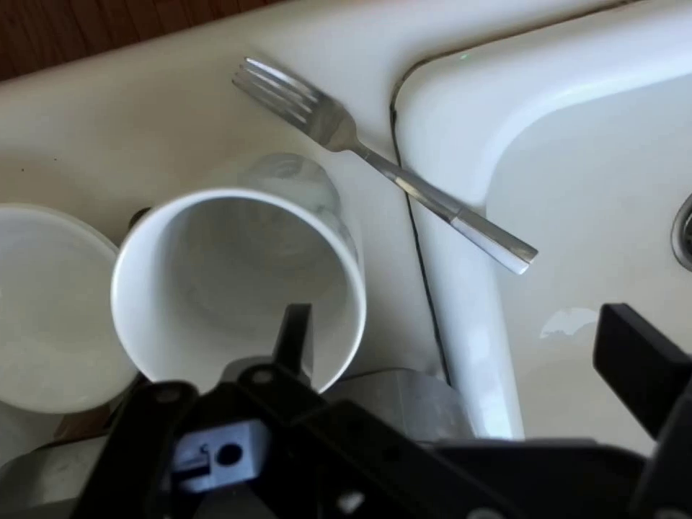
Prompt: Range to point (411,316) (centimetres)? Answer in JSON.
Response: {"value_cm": 35.9}

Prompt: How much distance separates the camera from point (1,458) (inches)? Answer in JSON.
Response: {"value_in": 16.2}

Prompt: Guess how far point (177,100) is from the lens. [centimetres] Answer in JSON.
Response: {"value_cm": 31.3}

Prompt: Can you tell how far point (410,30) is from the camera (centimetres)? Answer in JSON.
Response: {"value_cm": 29.7}

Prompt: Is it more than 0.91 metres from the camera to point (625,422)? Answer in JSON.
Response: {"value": false}

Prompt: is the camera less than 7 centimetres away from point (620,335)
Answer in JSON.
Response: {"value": false}

